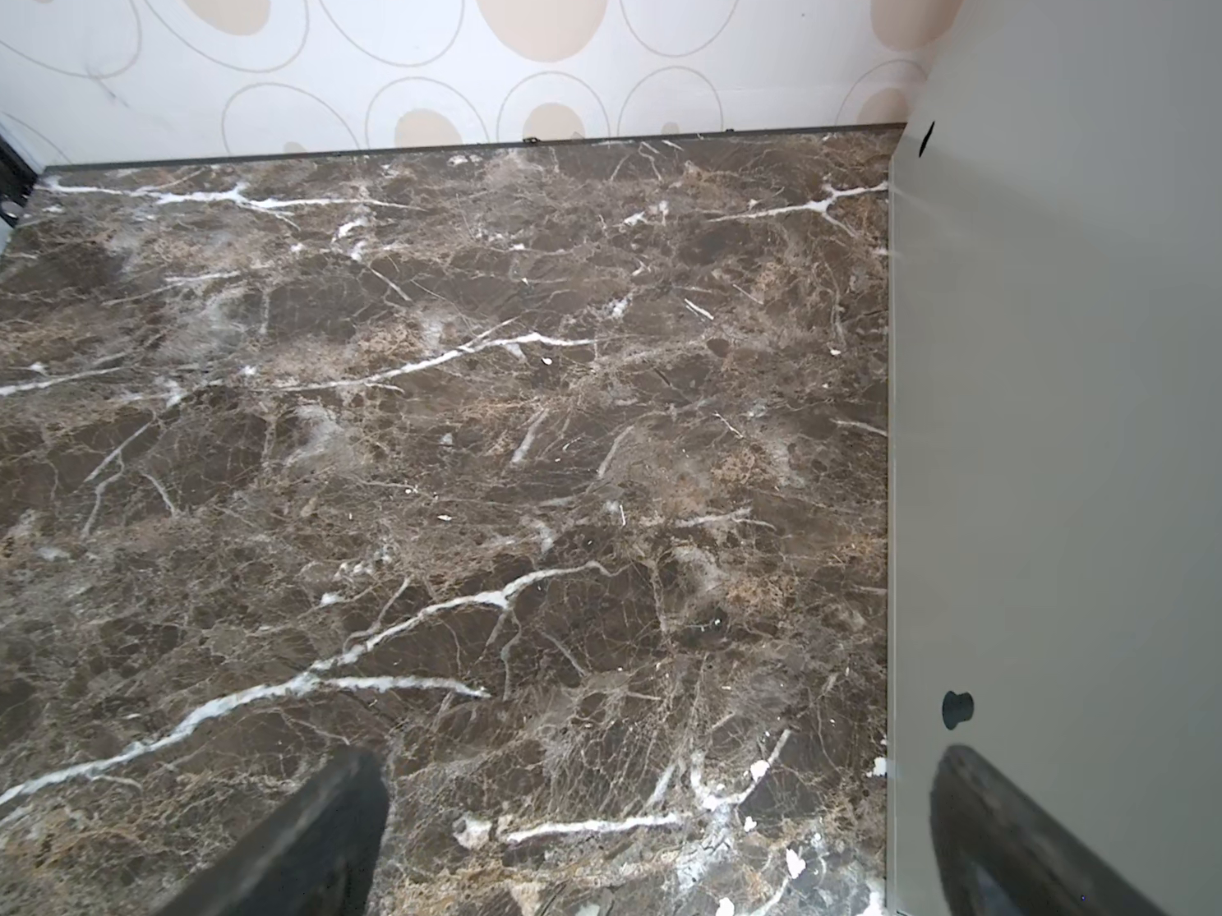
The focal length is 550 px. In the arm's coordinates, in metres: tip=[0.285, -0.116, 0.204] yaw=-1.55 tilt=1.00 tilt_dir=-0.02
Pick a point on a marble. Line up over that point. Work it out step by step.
Marble: pixel (402, 455)
Where the gripper would land: (618, 806)
Error right in the picture ≈ -0.137 m
Error up in the picture ≈ 0.175 m
Picture right, in the arm's axes = (cos(yaw), sin(yaw)) = (cos(-1.55), sin(-1.55)) = (0.021, -1.000)
Picture up, in the arm's axes = (-sin(yaw), cos(yaw)) = (1.000, 0.021)
Move = error right · picture right + error up · picture up = -0.137 · (0.021, -1.000) + 0.175 · (1.000, 0.021) = (0.172, 0.141) m
New position = tip + move = (0.285, -0.116) + (0.172, 0.141) = (0.457, 0.025) m
Distance to move = √(0.172² + 0.141²) = 0.222 m
Lined up before moving (within 0.02 m)? 0.222 ≥ 0.02, so no
